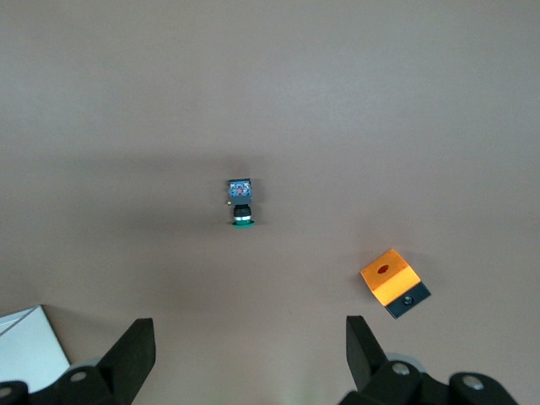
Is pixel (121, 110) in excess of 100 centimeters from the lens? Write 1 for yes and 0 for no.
0
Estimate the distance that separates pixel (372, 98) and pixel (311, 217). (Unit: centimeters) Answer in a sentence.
The straight-line distance between pixel (372, 98) and pixel (311, 217) is 21.3 centimeters.
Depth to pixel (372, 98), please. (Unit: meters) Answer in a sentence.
Pixel (372, 98) is at a depth of 0.507 meters.
